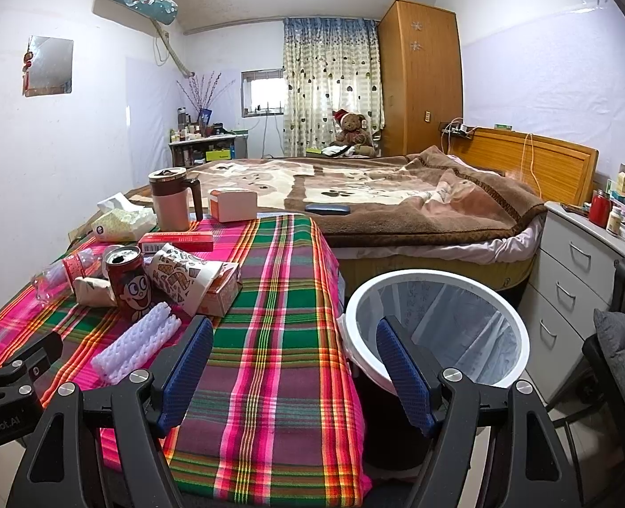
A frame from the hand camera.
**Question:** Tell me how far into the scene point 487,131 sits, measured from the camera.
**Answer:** Its depth is about 1.41 m.

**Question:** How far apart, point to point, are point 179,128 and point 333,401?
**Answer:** Around 2.94 m, point to point.

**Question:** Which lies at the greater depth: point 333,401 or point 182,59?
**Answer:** Point 182,59, by depth.

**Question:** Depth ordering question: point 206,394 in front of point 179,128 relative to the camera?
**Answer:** yes

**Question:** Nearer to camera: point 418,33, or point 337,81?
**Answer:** Point 418,33, by the look of it.

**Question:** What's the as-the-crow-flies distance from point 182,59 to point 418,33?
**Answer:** My estimate is 2.36 m.

